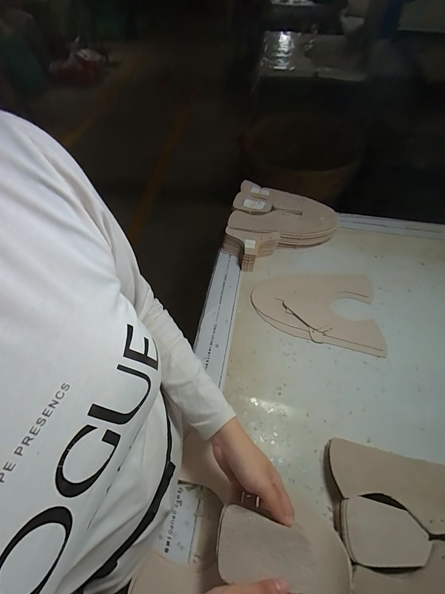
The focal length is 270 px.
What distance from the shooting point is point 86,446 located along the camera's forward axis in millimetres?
173

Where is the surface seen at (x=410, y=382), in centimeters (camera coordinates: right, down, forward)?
(34.2, 15.5, 50.2)

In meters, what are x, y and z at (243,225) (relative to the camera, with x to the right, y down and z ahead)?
(0.051, -0.173, 0.665)

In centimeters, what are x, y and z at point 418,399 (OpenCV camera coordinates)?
(34.2, 18.0, 48.3)

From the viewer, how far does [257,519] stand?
12.19 inches

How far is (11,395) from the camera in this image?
14.2cm

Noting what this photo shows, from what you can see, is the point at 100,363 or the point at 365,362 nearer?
the point at 100,363

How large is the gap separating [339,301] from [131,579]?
562 mm

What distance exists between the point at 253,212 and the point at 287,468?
1.801 ft

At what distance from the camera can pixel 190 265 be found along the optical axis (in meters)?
2.427

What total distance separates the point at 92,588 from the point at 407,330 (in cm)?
62.9

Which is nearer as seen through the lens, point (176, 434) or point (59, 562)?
point (59, 562)

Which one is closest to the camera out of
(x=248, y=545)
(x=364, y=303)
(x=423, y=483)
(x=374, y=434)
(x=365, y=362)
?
(x=248, y=545)

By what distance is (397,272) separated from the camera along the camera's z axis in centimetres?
65.3

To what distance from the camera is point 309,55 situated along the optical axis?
1.815 m

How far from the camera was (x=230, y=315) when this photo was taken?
1.908 feet

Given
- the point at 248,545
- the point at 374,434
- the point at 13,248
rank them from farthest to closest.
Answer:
1. the point at 374,434
2. the point at 248,545
3. the point at 13,248

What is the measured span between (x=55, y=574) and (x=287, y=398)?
0.386 metres

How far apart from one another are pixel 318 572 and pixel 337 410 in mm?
208

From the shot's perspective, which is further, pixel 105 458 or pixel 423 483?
pixel 423 483

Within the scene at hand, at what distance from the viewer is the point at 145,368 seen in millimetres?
212

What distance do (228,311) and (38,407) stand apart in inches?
17.75

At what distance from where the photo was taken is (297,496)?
40.0 centimetres
